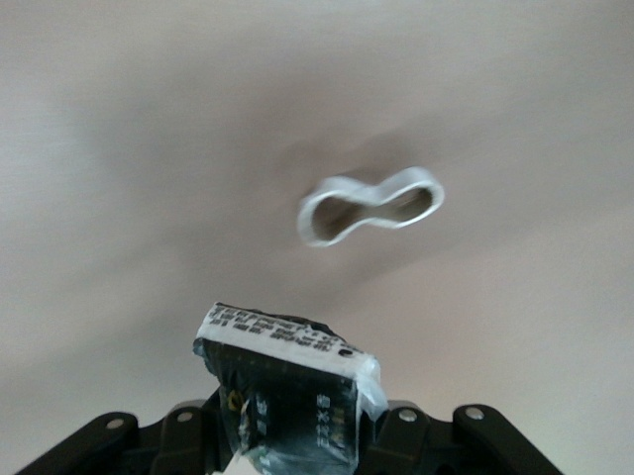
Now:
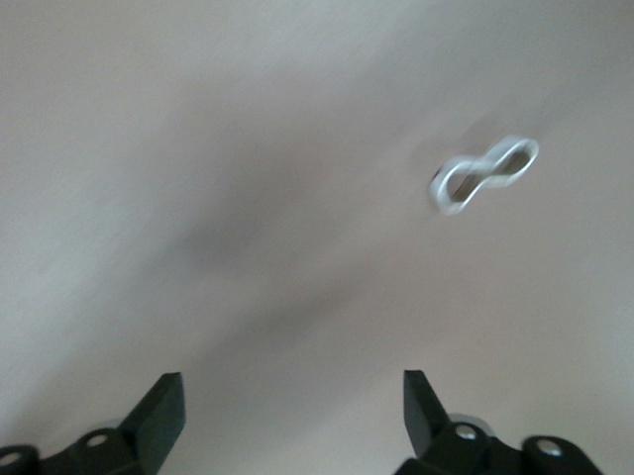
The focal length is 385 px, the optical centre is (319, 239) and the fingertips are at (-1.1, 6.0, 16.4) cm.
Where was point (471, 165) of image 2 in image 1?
[353, 194]
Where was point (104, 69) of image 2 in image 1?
out of view
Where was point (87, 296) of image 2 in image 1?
out of view
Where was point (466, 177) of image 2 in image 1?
[347, 207]
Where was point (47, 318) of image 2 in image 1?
out of view
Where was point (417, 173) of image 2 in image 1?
[286, 184]
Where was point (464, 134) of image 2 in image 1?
[354, 148]
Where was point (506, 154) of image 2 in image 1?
[403, 191]
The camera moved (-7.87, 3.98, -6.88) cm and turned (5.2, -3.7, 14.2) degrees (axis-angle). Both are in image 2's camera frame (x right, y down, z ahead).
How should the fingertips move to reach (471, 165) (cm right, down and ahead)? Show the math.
Same point in image 1: (353, 194)
Lens distortion: small
Corrected for the turn = (353, 194) rotated by (-5.2, 3.7, -14.2) degrees = (370, 219)
Parallax in x = 370 - 471 = -101 px
Pixels from centre = 370 - 319 = 51 px
Depth = (focal length × move right - pixels from centre × move ahead) / parallax = (385 × (-7.87) - 51 × (-6.88)) / (-101) = (-3029.95 - (-350.88)) / (-101) = -2679.07 / (-101) = 26.5 cm
Right of the camera = (x - centre x) × depth / focal length = (471 - 319) × 26.5 / 385 = 10.5 cm
Down from the camera = (y - centre y) × depth / focal length = (165 - 239) × 26.5 / 385 = -5.1 cm
From the fingertips = (right, down, depth) - fingertips = (10.5, -5.1, 26.5) - (-1.1, 6.0, 16.4) = (11.6, -11.1, 10.1) cm
Between the fingers? no
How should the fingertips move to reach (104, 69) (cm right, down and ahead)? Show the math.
Same point in image 1: out of view, so can't triangulate
Depth ≈ 23.2 cm
Right of the camera ≈ -13.1 cm
Down from the camera ≈ -10.4 cm
From the fingertips = (right, down, depth) - fingertips = (-13.1, -10.4, 23.2) - (-1.1, 6.0, 16.4) = (-12.0, -16.4, 6.8) cm
Between the fingers? no
